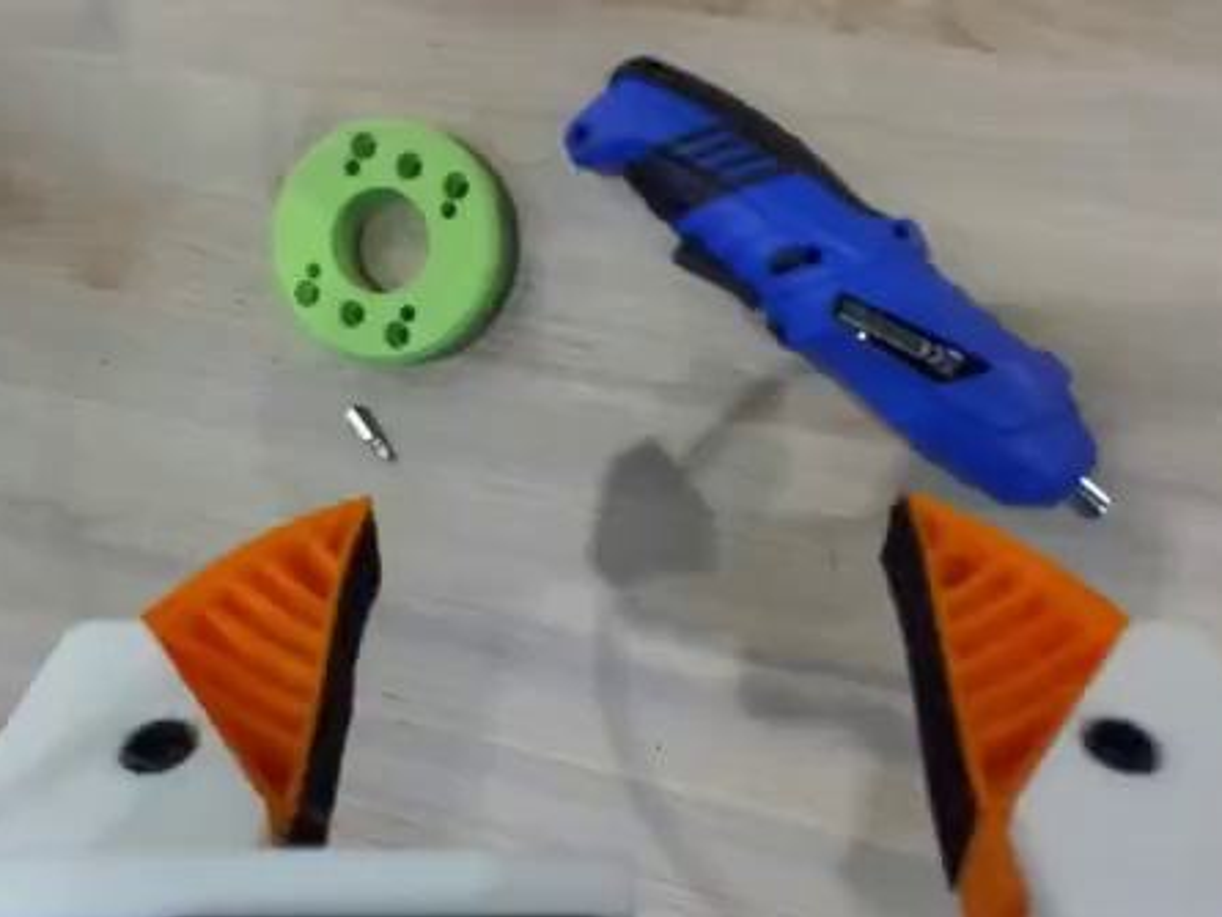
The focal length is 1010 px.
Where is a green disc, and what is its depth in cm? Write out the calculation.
Position in the image: (385, 160)
Opposite edges: (273, 241), (512, 241)
Size in pixels = 512 − 273 = 239 px
Real size ≈ 9.0 cm
Distance = focal length × real size ÷ size in pixels = 1010 × 9.0 ÷ 239 = 38.0 cm
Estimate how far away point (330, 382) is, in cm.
39.4
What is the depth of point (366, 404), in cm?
39.2
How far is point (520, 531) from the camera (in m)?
0.38
